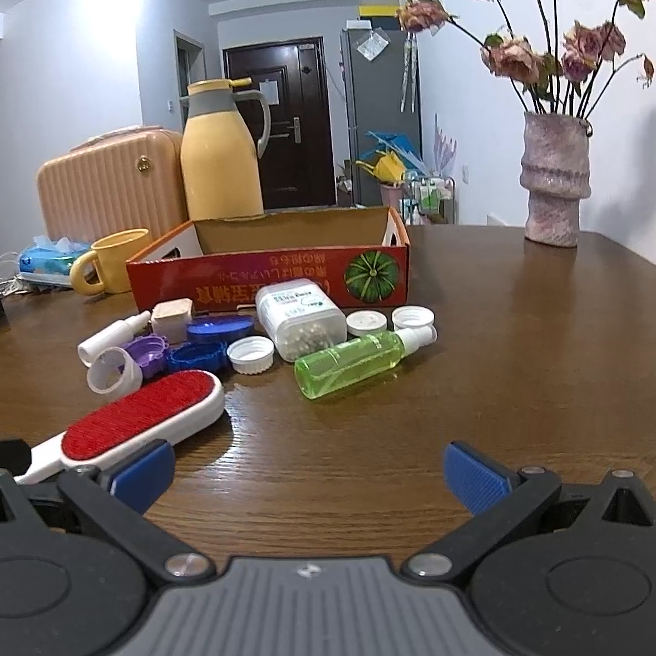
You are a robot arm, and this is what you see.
Query: If the gripper were directly over the small white bottle at pixel (x=122, y=332) but should be over the green bottle at pixel (x=323, y=372), which way should it shift to correct the error, left or right?
1: right
2: left
Result: 1
Query: If you stood beside the camera facing the same way as the lens, which side is the small white bottle at pixel (x=122, y=332) on, left or right?
1: right
2: left
Result: 2
